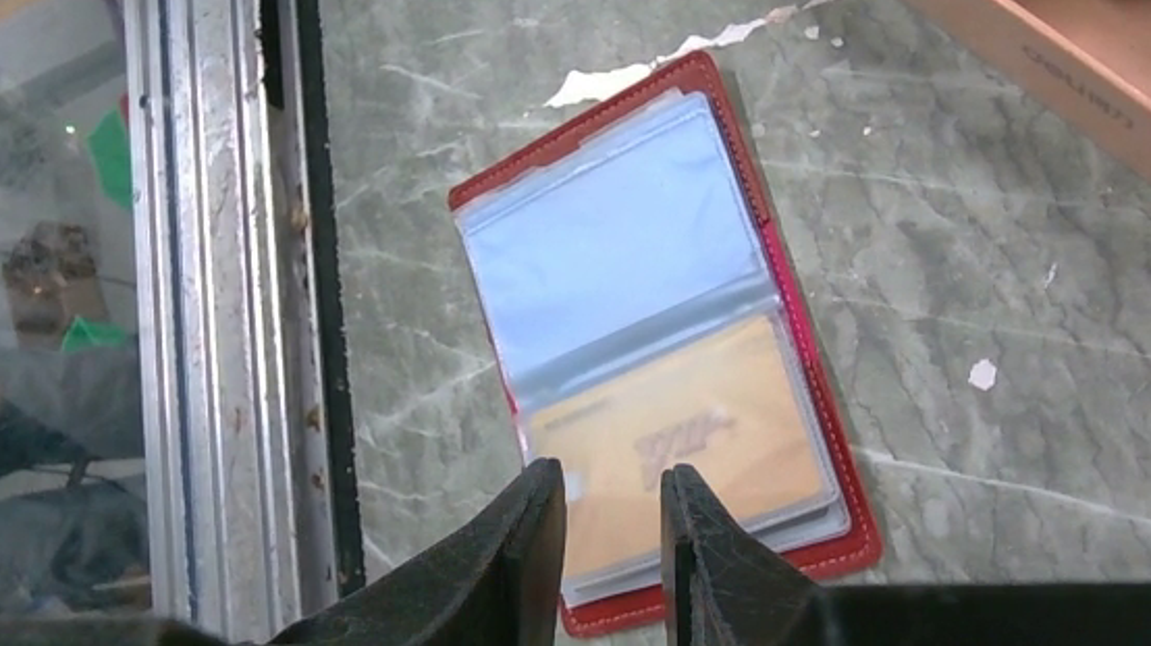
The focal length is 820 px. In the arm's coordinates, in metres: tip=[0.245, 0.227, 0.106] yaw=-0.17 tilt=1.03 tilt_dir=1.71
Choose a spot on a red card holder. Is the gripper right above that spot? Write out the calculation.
Red card holder: at (694, 73)
Spot straight below the gripper: (771, 461)
Offset right in the picture ≈ -0.023 m
Offset up in the picture ≈ 0.117 m
Picture right, in the arm's axes = (cos(yaw), sin(yaw)) = (cos(-0.17), sin(-0.17)) = (0.986, -0.169)
Picture up, in the arm's axes = (-sin(yaw), cos(yaw)) = (0.169, 0.986)
Move = offset right * picture right + offset up * picture up = -0.023 * (0.986, -0.169) + 0.117 * (0.169, 0.986) = (-0.003, 0.119) m
Goal = tip + move = (0.245, 0.227) + (-0.003, 0.119) = (0.242, 0.346) m
Distance to move = sqrt((-0.003)^2 + 0.119^2) = 0.119 m
Lined up (within 0.02 m)? 0.119 >= 0.02, so no
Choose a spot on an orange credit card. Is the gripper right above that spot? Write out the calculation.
Orange credit card: at (717, 406)
Spot straight below the gripper: (771, 461)
Offset right in the picture ≈ -0.016 m
Offset up in the picture ≈ 0.016 m
Picture right, in the arm's axes = (cos(yaw), sin(yaw)) = (cos(-0.17), sin(-0.17)) = (0.986, -0.169)
Picture up, in the arm's axes = (-sin(yaw), cos(yaw)) = (0.169, 0.986)
Move = offset right * picture right + offset up * picture up = -0.016 * (0.986, -0.169) + 0.016 * (0.169, 0.986) = (-0.013, 0.018) m
Goal = tip + move = (0.245, 0.227) + (-0.013, 0.018) = (0.232, 0.245) m
Distance to move = sqrt((-0.013)^2 + 0.018^2) = 0.022 m
Lined up (within 0.02 m)? 0.022 >= 0.02, so no
